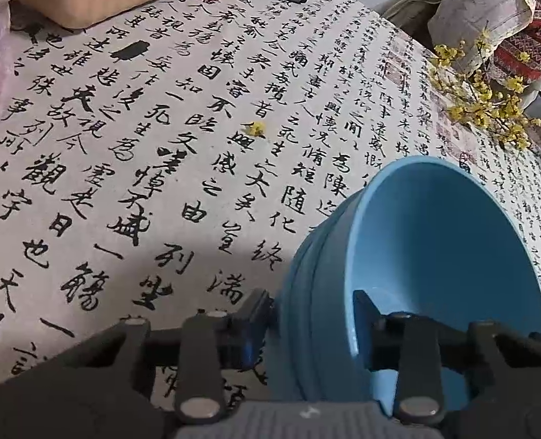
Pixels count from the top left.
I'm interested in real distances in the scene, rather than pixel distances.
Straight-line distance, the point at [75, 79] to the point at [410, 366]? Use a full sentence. Between the point at [75, 79] and the point at [410, 366], the distance is 300 millimetres.
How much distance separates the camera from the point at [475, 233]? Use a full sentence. The scene depth at the point at [475, 233] is 194 millimetres.
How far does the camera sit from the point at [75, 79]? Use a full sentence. The point at [75, 79] appears at a camera distance of 258 millimetres.
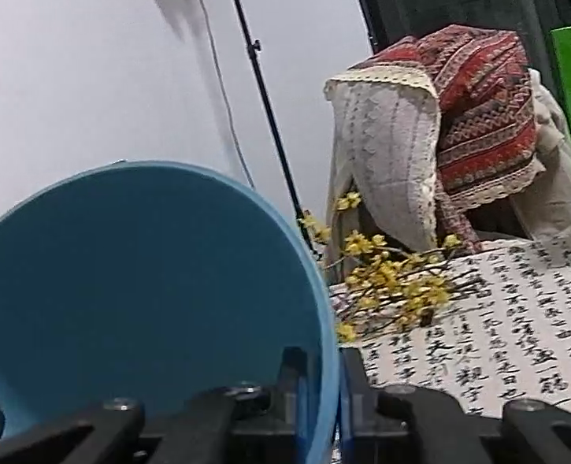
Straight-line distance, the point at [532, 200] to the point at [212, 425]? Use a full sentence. Between the point at [532, 200] and the point at [212, 425], the distance is 1338 millimetres.
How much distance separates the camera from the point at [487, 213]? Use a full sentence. The scene depth at the point at [487, 213] is 1321 millimetres.
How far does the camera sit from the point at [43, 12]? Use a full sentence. The point at [43, 12] appears at a camera distance of 1236 millimetres.
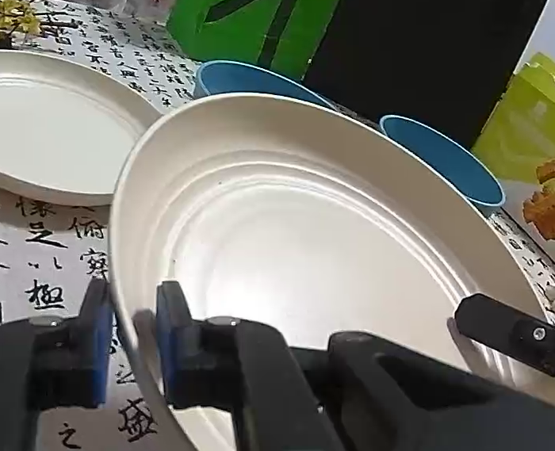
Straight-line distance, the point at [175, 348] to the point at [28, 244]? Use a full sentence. Between the point at [175, 348] and the point at [28, 244], the distance is 269 millimetres.
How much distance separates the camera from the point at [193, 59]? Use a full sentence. The scene depth at the point at [193, 59] is 721 millimetres.
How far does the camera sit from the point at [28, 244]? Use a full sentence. The point at [28, 244] appears at a camera distance of 343 millimetres.
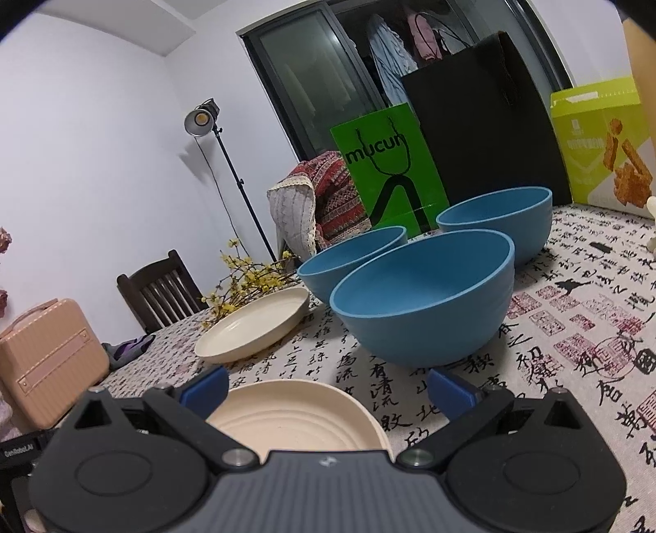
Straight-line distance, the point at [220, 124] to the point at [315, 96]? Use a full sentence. Between the point at [220, 124] and the point at [315, 96], the distance is 714 millimetres.
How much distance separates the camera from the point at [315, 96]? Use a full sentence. The scene depth at the point at [315, 96] is 1875 millimetres.
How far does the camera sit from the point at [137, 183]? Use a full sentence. The point at [137, 183] appears at a camera distance of 1238 millimetres.
